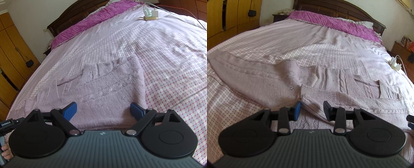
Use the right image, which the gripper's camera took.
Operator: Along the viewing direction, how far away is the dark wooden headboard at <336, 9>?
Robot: 1.550 metres.
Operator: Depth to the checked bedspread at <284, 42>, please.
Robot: 0.446 metres.
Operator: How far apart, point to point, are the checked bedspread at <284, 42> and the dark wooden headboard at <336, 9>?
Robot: 1.803 metres.
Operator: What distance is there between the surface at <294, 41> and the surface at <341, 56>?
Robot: 0.260 metres.
